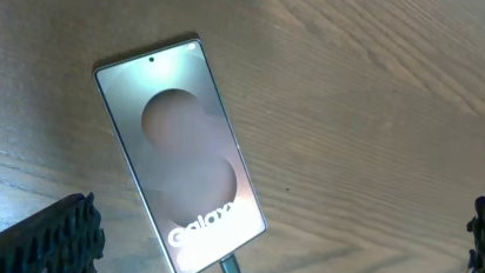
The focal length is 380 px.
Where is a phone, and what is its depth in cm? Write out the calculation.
Pixel: (158, 90)
Edge pixels: (145, 54), (222, 256)
Apparent size = sqrt((222 - 145)**2 + (256 - 54)**2) = 216 px
True size ~ 16.0 cm
Depth = focal length * true size / apparent size = 380 * 16.0 / 216 = 28.1 cm
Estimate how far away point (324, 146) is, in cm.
35.8
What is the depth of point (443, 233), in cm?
44.6
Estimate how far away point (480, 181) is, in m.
0.49
